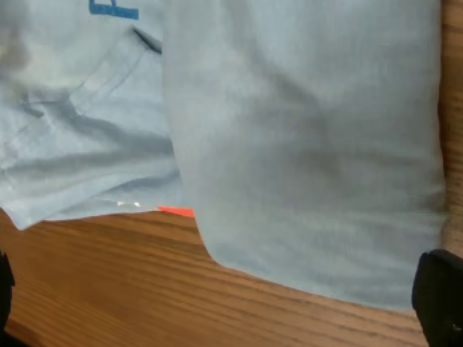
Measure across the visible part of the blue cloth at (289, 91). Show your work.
True size ≈ 12.8 cm
Endpoints: (166, 94), (436, 88)
Size in the image = √((436 - 166)² + (94 - 88)²) = 270 px
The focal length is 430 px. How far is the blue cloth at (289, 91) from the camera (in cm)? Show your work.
Distance from the camera = focal length × true size / size in the image = 430 × 12.8 / 270 = 20.4 cm
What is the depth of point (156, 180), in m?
0.263
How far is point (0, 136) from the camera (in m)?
0.303
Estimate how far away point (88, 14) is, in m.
0.248
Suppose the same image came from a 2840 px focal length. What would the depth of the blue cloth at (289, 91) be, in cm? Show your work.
Distance from the camera = focal length × true size / size in the image = 2840 × 12.8 / 270 = 134.6 cm
